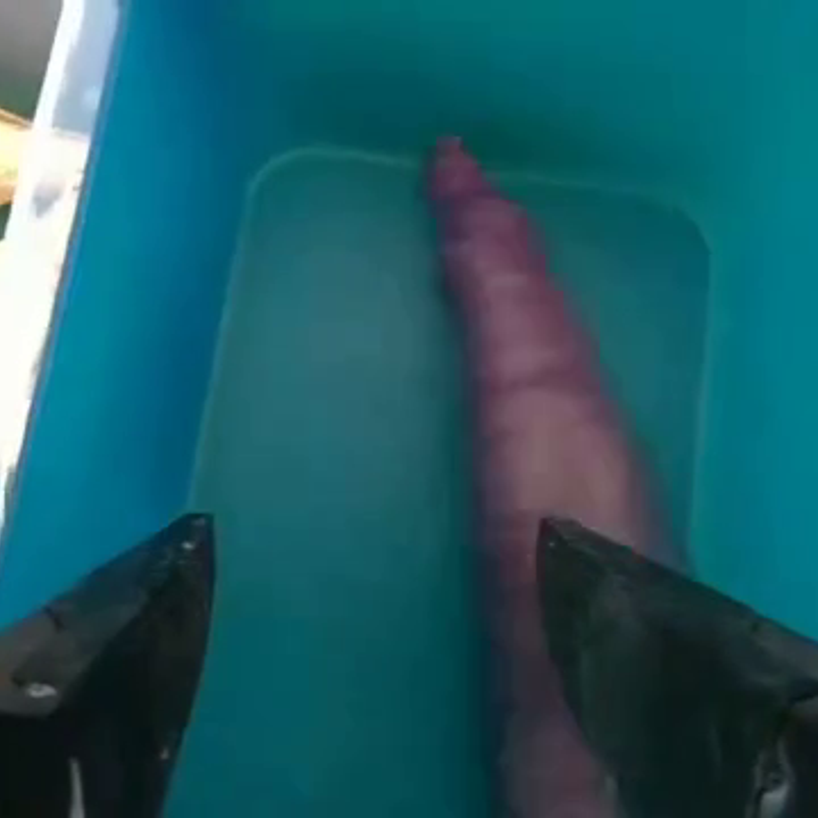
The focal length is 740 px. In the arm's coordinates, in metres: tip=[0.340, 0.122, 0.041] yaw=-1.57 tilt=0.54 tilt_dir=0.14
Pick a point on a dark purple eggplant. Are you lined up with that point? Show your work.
Dark purple eggplant: pixel (526, 432)
Going straight down, the gripper lands at: (383, 549)
Error right in the image ≈ 0.026 m
Error up in the image ≈ 0.020 m
Image right, in the arm's axes = (cos(yaw), sin(yaw)) = (cos(-1.57), sin(-1.57)) = (0.001, -1.000)
Image up, in the arm's axes = (-sin(yaw), cos(yaw)) = (1.000, 0.001)
Move = error right × image right + error up × image up = 0.026 × (0.001, -1.000) + 0.020 × (1.000, 0.001) = (0.020, -0.026) m
Target = tip + move = (0.340, 0.122) + (0.020, -0.026) = (0.360, 0.096) m
Distance to move = √(0.020² + (-0.026)²) = 0.033 m
Lined up (within 0.02 m)? 0.033 ≥ 0.02, so no
